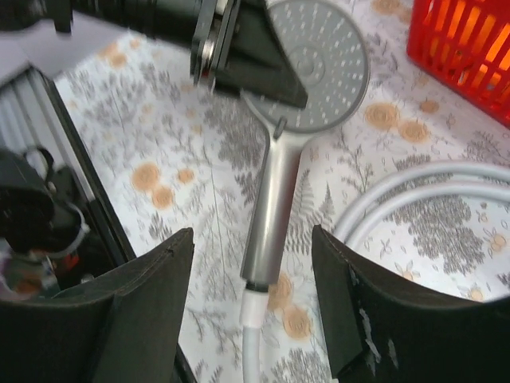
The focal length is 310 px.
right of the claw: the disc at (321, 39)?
yes
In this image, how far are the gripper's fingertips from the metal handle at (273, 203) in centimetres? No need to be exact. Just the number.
11
